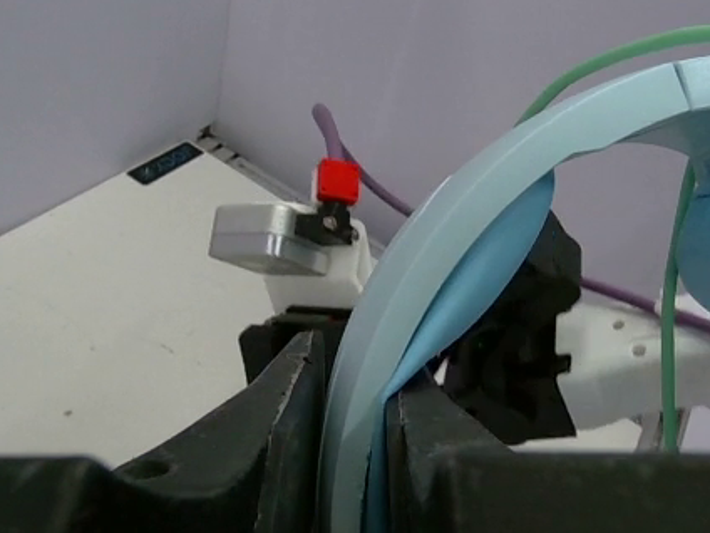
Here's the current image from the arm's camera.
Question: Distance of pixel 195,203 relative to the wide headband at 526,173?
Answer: ~75.7 cm

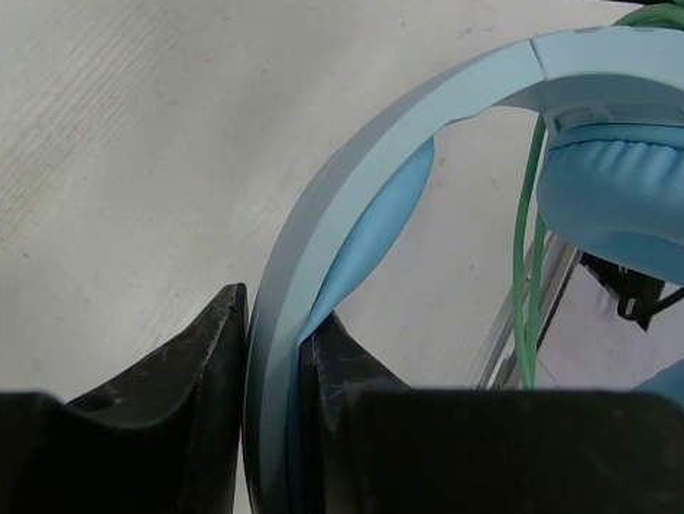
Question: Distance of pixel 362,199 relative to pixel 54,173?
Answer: ~23.3 cm

